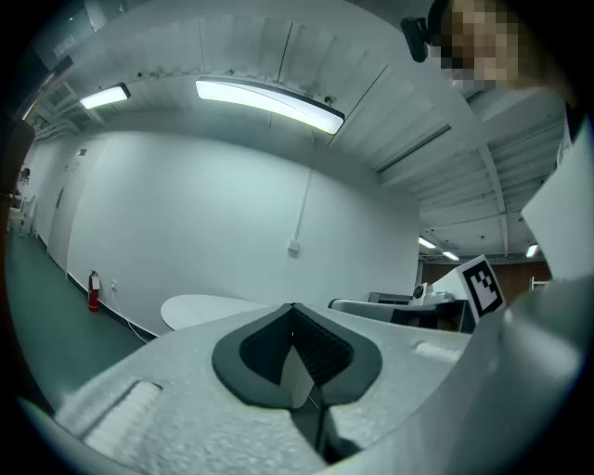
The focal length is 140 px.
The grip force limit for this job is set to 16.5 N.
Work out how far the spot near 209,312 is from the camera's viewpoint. The depth is 73.2 cm.
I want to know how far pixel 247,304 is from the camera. The camera is 102.7 cm from pixel 247,304.
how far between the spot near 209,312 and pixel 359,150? Roughly 208.2 cm.
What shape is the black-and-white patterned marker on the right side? The black-and-white marker is square.
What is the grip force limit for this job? The grip force limit is 16.5 N.
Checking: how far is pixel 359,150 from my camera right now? It's about 141.6 cm away.
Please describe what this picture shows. A fisheye view from a gripper shows a room with white walls, a green floor, bright ceiling lights and a red fire extinguisher near the wall.
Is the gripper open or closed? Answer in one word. Open
